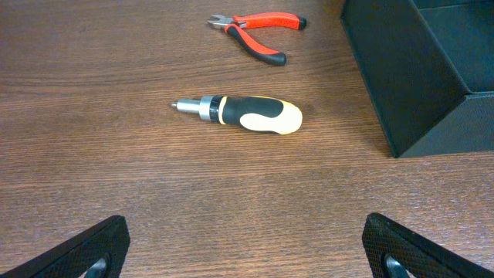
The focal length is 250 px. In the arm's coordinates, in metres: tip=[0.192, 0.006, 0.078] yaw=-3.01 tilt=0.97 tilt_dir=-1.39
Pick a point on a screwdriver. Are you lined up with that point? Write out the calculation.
Screwdriver: at (263, 114)
Spot straight below the gripper: (255, 252)
Error right in the picture ≈ 0.008 m
Error up in the picture ≈ 0.097 m
Picture right, in the arm's axes = (cos(yaw), sin(yaw)) = (cos(-3.01), sin(-3.01)) = (-0.991, -0.131)
Picture up, in the arm's axes = (-sin(yaw), cos(yaw)) = (0.131, -0.991)
Move = error right · picture right + error up · picture up = 0.008 · (-0.991, -0.131) + 0.097 · (0.131, -0.991) = (0.005, -0.097) m
New position = tip + move = (0.192, 0.006) + (0.005, -0.097) = (0.197, -0.091) m
Length of the move = √(0.005² + (-0.097)²) = 0.097 m
Lined up (within 0.02 m)? 0.097 ≥ 0.02, so no
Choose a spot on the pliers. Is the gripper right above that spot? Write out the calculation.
Pliers: at (268, 19)
Spot straight below the gripper: (255, 252)
Error right in the picture ≈ 0.016 m
Error up in the picture ≈ 0.238 m
Picture right, in the arm's axes = (cos(yaw), sin(yaw)) = (cos(-3.01), sin(-3.01)) = (-0.991, -0.131)
Picture up, in the arm's axes = (-sin(yaw), cos(yaw)) = (0.131, -0.991)
Move = error right · picture right + error up · picture up = 0.016 · (-0.991, -0.131) + 0.238 · (0.131, -0.991) = (0.015, -0.238) m
New position = tip + move = (0.192, 0.006) + (0.015, -0.238) = (0.207, -0.232) m
Length of the move = √(0.015² + (-0.238)²) = 0.238 m
Lined up (within 0.02 m)? 0.238 ≥ 0.02, so no
